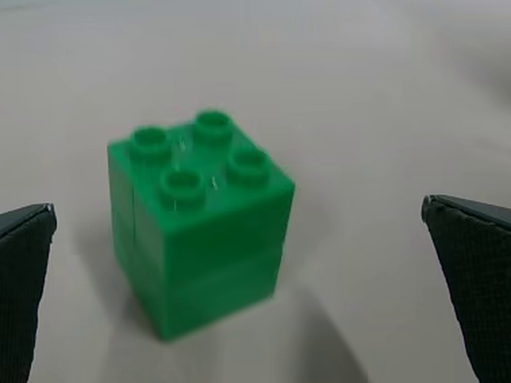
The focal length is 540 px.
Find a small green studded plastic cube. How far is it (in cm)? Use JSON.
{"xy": [200, 221], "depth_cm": 10.2}
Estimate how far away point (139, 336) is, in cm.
11.8
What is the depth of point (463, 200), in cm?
9.5
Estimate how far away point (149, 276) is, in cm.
11.5
